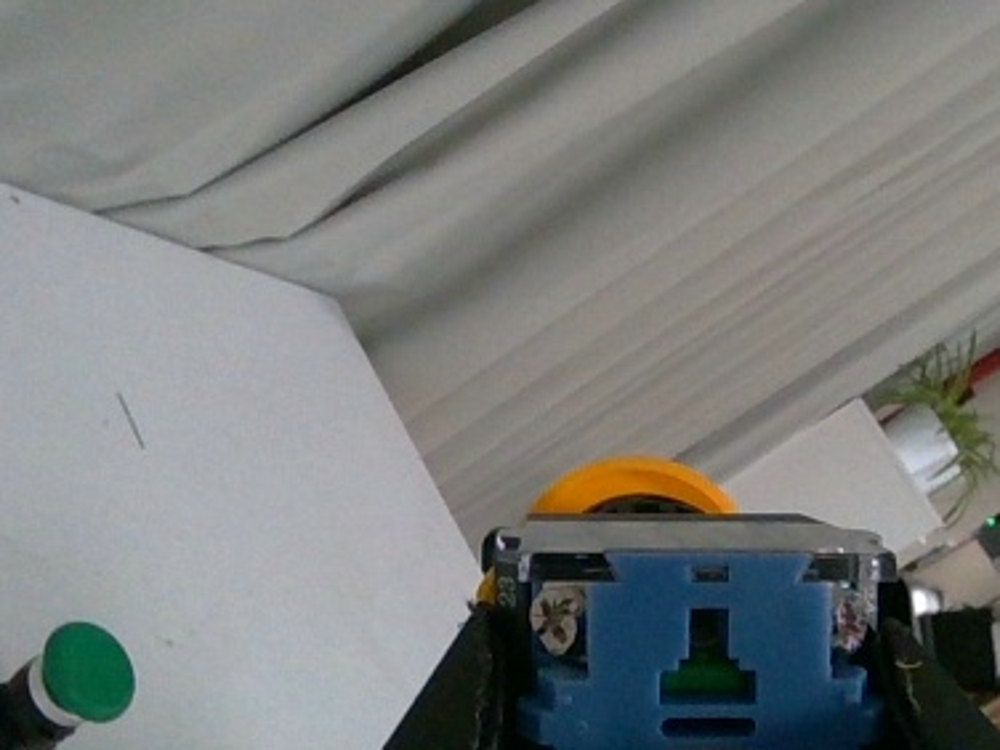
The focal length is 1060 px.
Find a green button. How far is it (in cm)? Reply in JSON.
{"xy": [86, 671], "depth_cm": 36.4}
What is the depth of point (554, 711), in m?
0.09
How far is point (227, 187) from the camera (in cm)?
70.0
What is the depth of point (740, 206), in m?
1.06
